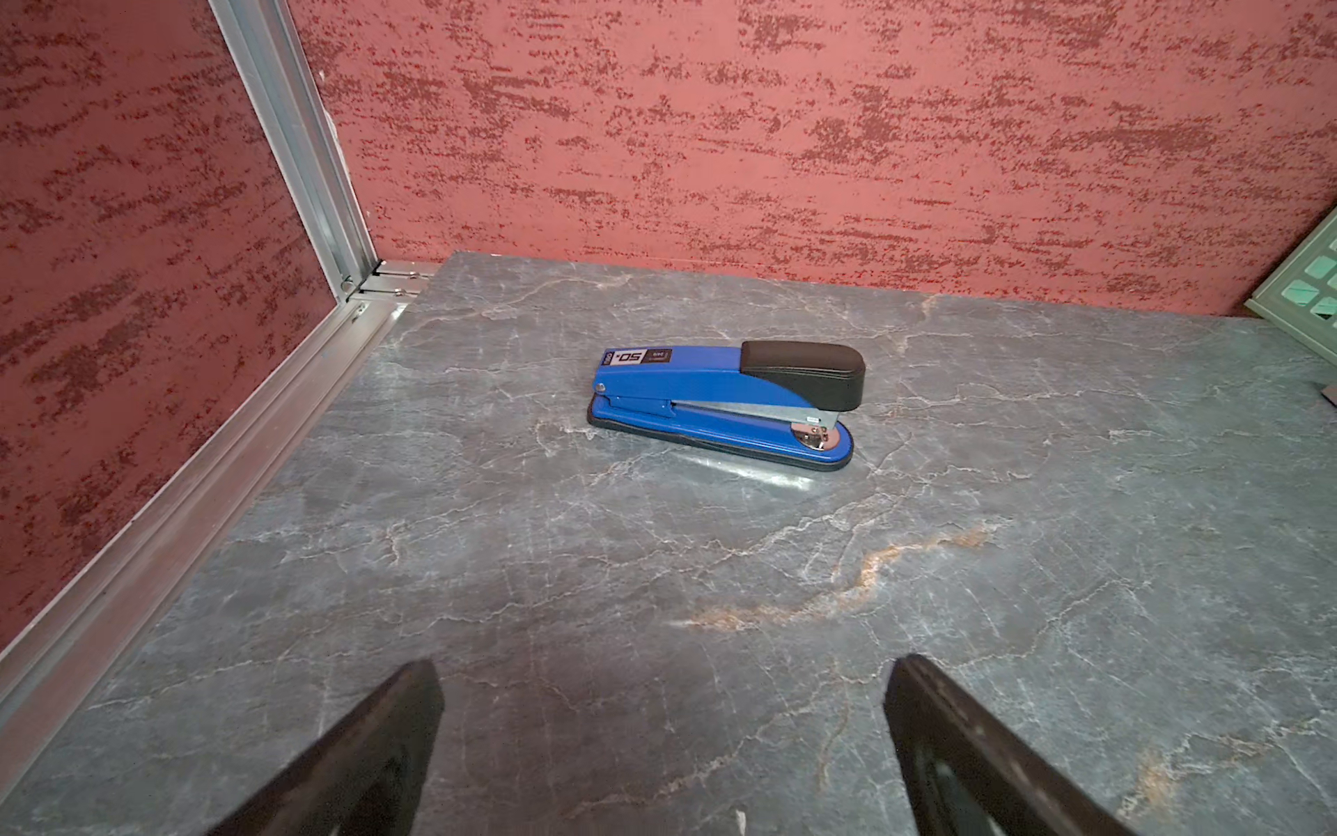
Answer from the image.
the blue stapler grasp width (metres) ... 0.055
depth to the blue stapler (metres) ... 0.250
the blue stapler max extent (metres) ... 0.139
